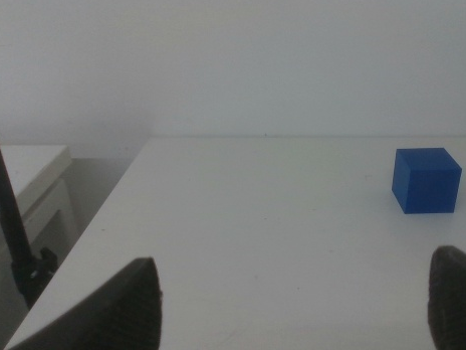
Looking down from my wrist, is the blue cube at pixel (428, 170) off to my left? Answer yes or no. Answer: No.
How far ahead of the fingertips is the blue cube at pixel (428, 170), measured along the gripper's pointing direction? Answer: 31.0 centimeters.
